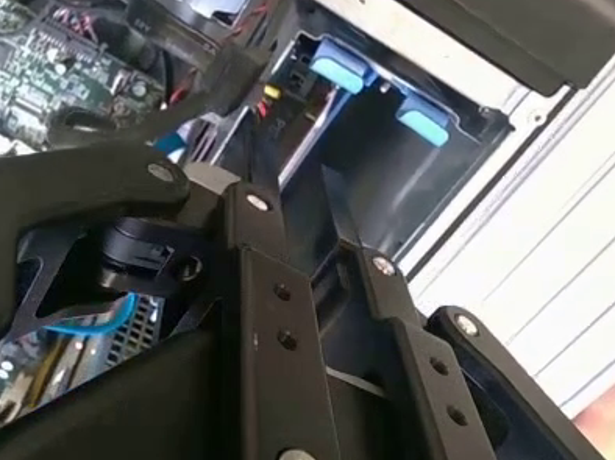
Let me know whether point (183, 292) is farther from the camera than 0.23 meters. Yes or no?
No.

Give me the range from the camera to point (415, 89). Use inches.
7.4

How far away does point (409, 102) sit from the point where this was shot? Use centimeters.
19.0

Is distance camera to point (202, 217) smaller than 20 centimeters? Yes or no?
Yes.

